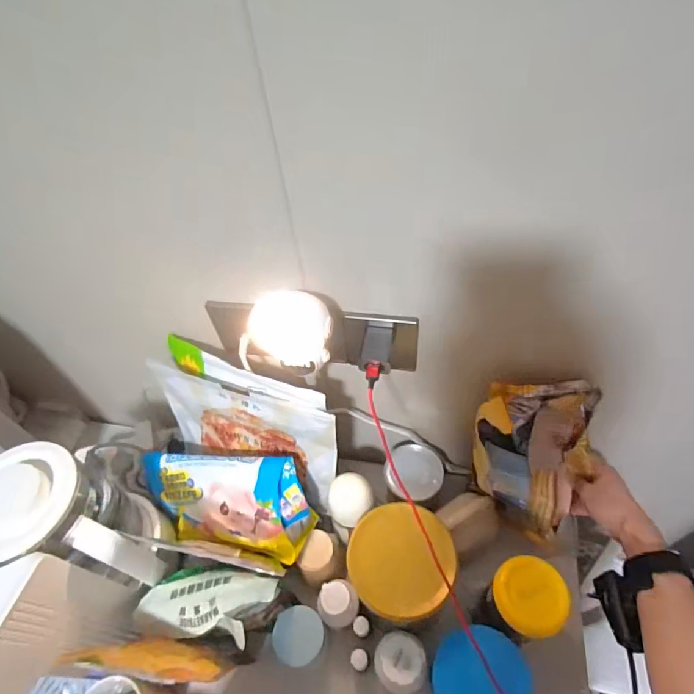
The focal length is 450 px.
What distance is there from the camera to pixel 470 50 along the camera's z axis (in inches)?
19.53

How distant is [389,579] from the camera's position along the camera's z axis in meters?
0.503

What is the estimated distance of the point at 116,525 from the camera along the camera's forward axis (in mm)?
587

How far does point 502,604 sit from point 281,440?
1.060 ft

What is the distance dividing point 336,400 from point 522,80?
440 millimetres

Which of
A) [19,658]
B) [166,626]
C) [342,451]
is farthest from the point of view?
[342,451]

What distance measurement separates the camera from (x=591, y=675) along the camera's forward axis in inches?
24.64

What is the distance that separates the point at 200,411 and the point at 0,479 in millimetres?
230

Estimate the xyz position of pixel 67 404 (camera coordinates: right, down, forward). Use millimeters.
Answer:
(-540, 113, 867)

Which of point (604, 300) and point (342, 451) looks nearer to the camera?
point (604, 300)

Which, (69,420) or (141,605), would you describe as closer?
(141,605)

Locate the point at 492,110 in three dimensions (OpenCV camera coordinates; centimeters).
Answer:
(15.6, -25.4, 48.3)

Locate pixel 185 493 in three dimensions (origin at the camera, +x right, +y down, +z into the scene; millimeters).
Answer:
(-222, 202, 614)

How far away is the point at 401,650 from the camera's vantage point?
1.650 feet

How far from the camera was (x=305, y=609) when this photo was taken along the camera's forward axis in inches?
22.72

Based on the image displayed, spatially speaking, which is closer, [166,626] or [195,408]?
[166,626]

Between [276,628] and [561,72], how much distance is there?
2.371 ft

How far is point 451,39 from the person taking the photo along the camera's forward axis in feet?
1.660

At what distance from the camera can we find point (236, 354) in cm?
56.5

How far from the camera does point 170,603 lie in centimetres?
53.0

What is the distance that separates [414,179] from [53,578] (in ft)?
1.880

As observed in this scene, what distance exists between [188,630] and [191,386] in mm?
283

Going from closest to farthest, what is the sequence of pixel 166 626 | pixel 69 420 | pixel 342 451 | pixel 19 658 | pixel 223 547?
1. pixel 19 658
2. pixel 166 626
3. pixel 223 547
4. pixel 342 451
5. pixel 69 420
